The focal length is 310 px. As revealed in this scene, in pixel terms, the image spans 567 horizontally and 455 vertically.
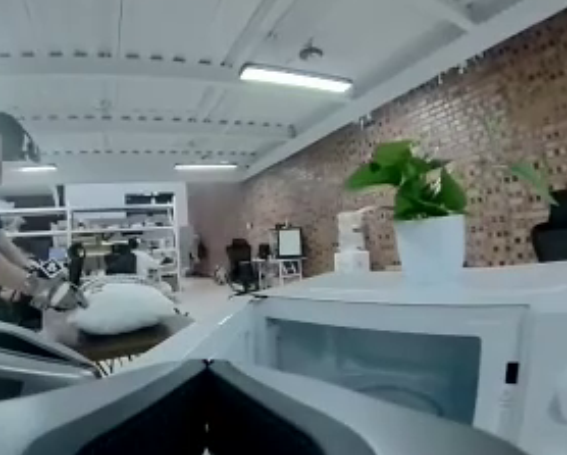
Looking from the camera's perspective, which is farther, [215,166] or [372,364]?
[215,166]

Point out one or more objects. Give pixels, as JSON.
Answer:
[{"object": "microwave", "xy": [470, 339]}]

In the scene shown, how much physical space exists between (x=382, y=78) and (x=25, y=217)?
220.56 inches

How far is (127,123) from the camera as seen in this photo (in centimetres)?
372.3

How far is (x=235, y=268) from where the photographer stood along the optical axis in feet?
16.158

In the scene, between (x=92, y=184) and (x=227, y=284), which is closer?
(x=92, y=184)

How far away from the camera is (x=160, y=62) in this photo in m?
2.686

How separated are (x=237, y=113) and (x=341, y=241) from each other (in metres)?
2.246

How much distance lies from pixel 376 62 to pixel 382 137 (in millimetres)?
844

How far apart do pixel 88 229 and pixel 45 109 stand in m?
1.980

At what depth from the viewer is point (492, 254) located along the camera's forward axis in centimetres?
251.0

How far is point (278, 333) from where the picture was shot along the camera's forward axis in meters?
0.472

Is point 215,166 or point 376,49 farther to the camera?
point 215,166

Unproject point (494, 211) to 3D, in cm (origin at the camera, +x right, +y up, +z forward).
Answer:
(179.6, 12.9, 247.6)

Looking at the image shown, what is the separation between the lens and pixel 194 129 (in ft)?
13.501

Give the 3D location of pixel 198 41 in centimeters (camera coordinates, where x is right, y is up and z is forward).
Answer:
(-72.6, 174.0, 252.8)

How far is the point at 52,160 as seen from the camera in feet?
12.671

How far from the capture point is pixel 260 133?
4468 mm
